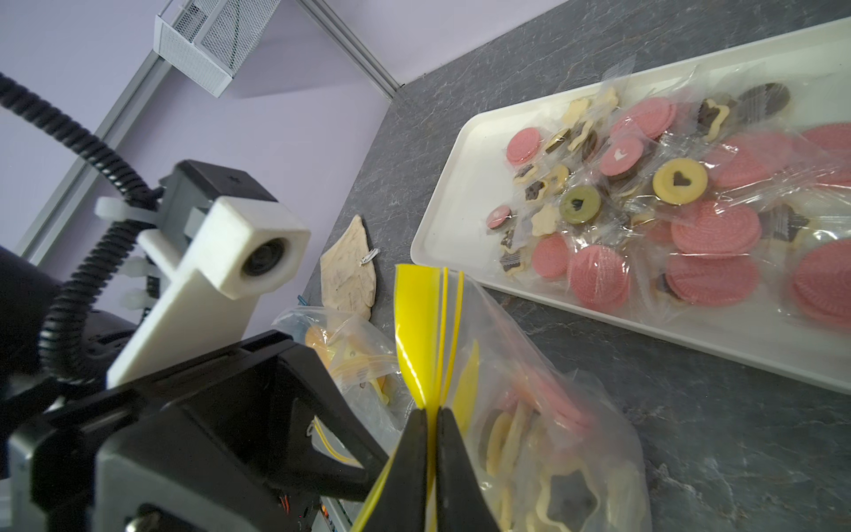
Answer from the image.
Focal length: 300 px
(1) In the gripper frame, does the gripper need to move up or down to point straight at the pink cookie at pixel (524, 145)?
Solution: up
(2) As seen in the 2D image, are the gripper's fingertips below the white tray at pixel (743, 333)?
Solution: yes
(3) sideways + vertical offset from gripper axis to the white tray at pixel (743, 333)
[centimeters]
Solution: 19.2 centimeters right / 3.2 centimeters down
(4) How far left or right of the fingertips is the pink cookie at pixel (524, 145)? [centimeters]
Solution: 11.5 centimeters right
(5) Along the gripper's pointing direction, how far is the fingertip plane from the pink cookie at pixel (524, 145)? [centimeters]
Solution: 32.1 centimeters
